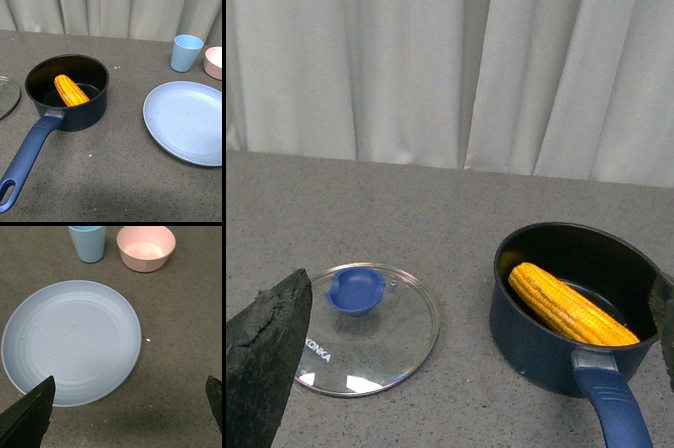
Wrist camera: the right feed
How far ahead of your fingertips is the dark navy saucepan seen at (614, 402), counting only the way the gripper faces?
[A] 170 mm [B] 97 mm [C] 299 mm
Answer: [B]
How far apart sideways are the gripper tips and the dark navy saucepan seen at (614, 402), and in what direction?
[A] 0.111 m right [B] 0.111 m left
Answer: [A]
